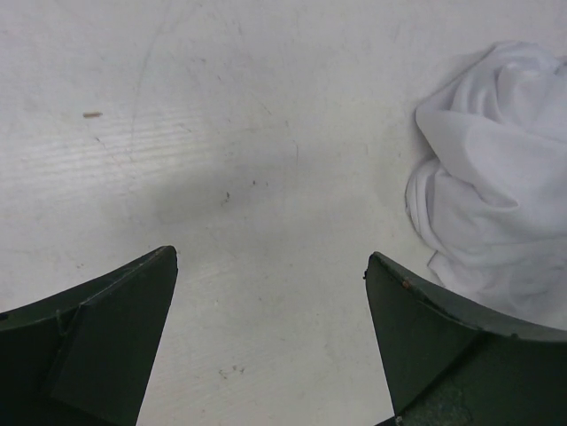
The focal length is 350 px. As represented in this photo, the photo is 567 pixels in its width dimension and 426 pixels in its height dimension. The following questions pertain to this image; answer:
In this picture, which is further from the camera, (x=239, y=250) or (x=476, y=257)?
(x=476, y=257)

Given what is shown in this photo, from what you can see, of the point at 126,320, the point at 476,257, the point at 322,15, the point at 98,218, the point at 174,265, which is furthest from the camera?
the point at 476,257

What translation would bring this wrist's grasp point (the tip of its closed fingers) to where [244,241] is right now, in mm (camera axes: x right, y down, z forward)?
(-26, 3, 141)

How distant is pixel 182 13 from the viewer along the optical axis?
254 mm

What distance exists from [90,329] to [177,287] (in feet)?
0.65

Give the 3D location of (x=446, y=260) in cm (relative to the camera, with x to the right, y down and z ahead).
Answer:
(16.6, 4.4, 34.8)

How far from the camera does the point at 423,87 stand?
32.7 centimetres

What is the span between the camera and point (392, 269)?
11.7 centimetres

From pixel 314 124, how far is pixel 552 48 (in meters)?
0.29

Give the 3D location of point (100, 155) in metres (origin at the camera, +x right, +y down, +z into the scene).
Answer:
(-0.131, -0.044, 0.249)

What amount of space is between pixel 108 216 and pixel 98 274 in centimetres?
4.4

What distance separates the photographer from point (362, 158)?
31.5 cm

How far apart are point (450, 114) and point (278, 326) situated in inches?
9.18

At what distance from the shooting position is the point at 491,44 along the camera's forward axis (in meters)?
0.35

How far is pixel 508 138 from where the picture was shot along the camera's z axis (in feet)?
0.91

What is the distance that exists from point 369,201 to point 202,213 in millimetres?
152

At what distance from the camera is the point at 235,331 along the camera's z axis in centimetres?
29.8

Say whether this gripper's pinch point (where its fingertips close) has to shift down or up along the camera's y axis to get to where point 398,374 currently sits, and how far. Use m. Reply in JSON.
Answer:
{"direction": "down", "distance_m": 0.031}

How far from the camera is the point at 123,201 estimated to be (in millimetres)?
258

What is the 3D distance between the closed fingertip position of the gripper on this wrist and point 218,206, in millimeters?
141

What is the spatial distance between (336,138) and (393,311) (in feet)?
0.71

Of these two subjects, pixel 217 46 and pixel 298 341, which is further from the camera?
pixel 298 341

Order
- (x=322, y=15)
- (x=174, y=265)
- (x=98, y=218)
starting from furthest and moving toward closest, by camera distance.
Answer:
(x=322, y=15), (x=98, y=218), (x=174, y=265)

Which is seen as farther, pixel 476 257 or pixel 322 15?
pixel 476 257

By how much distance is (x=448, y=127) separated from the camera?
289 mm

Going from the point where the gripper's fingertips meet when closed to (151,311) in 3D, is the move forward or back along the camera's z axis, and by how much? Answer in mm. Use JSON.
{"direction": "back", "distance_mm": 27}

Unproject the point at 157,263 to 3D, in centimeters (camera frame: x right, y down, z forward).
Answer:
(-4.6, 1.7, 12.7)
